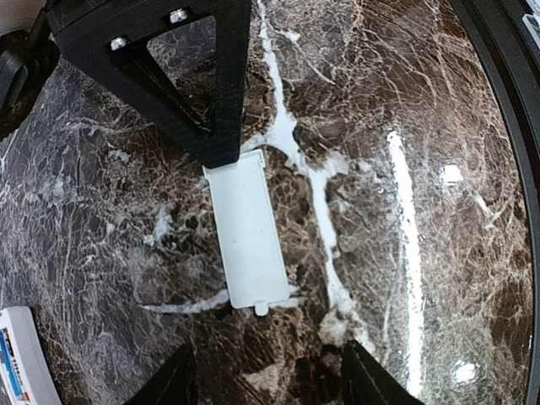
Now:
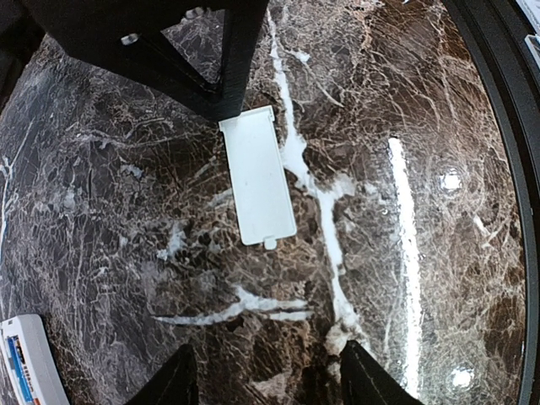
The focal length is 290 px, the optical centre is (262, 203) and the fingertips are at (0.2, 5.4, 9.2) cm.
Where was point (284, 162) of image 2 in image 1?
[274, 141]
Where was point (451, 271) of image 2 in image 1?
[454, 253]
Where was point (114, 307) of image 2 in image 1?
[101, 296]
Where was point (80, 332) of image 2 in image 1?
[68, 324]
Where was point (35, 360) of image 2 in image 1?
[25, 353]
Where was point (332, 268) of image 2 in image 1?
[326, 251]
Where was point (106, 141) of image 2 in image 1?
[95, 128]
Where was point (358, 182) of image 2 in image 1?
[351, 160]
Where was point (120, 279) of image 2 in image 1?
[107, 267]
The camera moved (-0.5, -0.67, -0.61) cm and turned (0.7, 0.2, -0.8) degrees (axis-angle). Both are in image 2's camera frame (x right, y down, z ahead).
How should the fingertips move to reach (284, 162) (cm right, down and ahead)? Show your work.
Same point in image 1: (274, 141)
Lens distortion: small
Without the rotation = (274, 141) rotated by (-0.7, -0.2, 0.8) degrees = (274, 145)
Parallax in y = 145 - 162 = -17 px
Pixels from centre = 145 - 203 = -58 px
Depth = (focal length * move down - pixels from centre * move ahead) / parallax = (290 * (-0.67) - (-58) * (-0.61)) / (-17) = (-194.3 - 35.38) / (-17) = -229.68 / (-17) = 13.5 cm
Right of the camera = (x - centre x) * depth / focal length = (284 - 262) * 13.5 / 290 = 1.0 cm
Down from the camera = (y - centre y) * depth / focal length = (162 - 203) * 13.5 / 290 = -1.9 cm
Offset = (right, down, depth) - fingertips = (1.0, -1.9, 13.5) - (0.2, 5.4, 9.2) = (0.8, -7.3, 4.3) cm
Is that point where the fingertips would close? no
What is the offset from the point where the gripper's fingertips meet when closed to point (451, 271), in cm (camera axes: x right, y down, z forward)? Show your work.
Same point in image 1: (454, 253)
Lens distortion: too large to triangulate
Estimated depth: about 10.5 cm
Right of the camera: about 8.2 cm
Down from the camera: about 2.9 cm
Offset = (right, down, depth) - fingertips = (8.2, 2.9, 10.5) - (0.2, 5.4, 9.2) = (8.0, -2.5, 1.3) cm
Is that point where the fingertips would close? no
